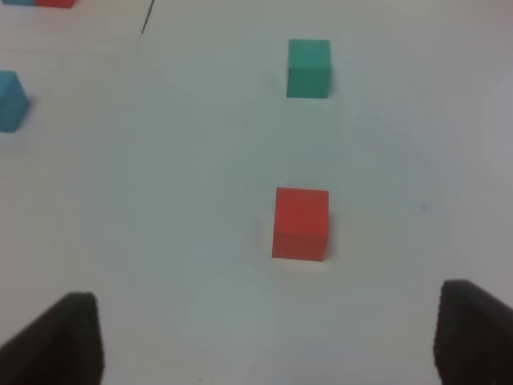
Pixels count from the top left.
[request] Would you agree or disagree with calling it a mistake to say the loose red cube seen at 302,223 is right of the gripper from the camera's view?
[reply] Disagree
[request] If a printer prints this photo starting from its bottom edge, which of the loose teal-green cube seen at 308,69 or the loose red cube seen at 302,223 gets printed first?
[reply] The loose red cube
